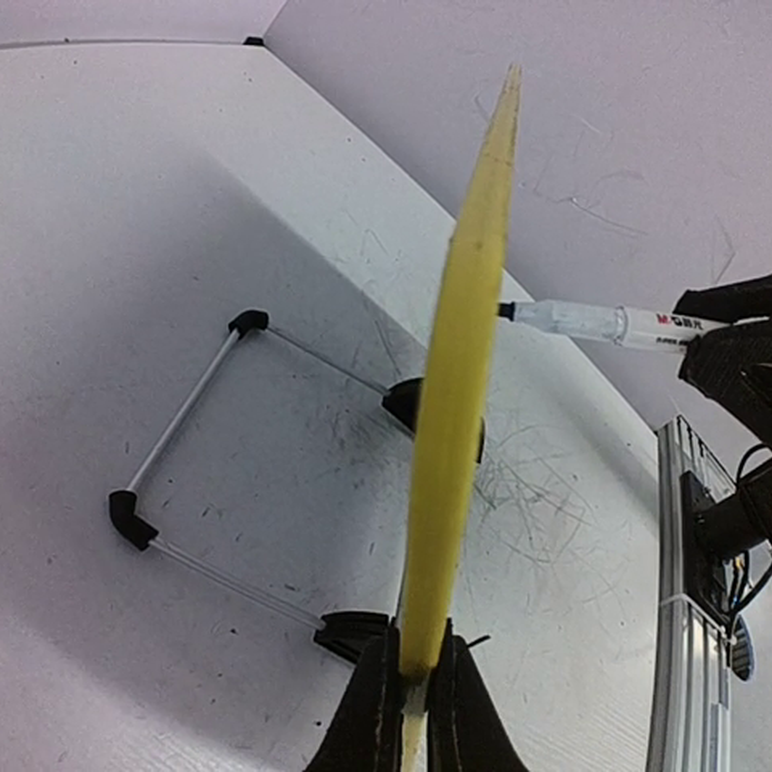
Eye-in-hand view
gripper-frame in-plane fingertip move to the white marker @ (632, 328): right 2.1 in, up 1.6 in
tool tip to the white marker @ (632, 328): 3.6 in
